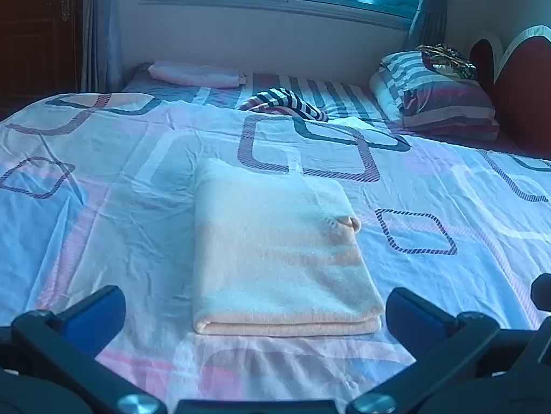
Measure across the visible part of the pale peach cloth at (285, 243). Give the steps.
Physical size ≈ 17.5 cm
Endpoints: (194, 243), (357, 243)
Apparent size = 357 − 194 = 163 px
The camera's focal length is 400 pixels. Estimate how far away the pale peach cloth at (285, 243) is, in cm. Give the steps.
Distance = focal length × physical size ÷ apparent size = 400 × 17.5 ÷ 163 = 42.9 cm
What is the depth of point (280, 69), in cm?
222.6
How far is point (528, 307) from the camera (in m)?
0.409
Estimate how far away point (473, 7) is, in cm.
194.8
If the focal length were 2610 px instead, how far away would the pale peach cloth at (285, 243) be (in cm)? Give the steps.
Distance = focal length × physical size ÷ apparent size = 2610 × 17.5 ÷ 163 = 280.2 cm
